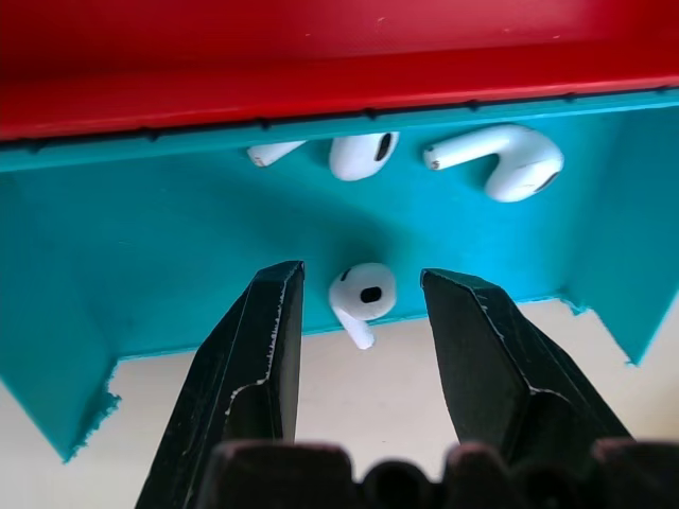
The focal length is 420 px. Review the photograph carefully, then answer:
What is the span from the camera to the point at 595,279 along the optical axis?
0.373ft

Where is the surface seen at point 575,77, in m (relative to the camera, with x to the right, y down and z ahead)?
(0.039, -0.028, 0.067)

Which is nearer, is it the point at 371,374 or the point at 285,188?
the point at 285,188

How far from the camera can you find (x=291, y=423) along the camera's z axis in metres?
0.072

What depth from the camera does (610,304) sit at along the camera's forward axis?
0.362 ft

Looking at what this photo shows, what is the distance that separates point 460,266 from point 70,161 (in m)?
0.092

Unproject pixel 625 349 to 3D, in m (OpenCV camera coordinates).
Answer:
(0.076, 0.025, 0.108)

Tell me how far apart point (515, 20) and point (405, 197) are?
4.1cm

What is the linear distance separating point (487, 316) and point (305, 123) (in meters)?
0.044

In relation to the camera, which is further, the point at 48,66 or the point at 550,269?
the point at 550,269

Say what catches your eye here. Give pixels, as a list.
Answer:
- teal tray [160,244]

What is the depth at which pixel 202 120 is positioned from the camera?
2.38 inches

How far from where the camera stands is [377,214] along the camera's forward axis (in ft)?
0.329

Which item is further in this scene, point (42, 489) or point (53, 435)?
point (42, 489)

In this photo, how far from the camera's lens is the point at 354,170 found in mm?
83

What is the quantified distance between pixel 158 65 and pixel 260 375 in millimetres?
58

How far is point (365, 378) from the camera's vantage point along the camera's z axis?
0.388 ft

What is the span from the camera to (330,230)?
0.101 meters
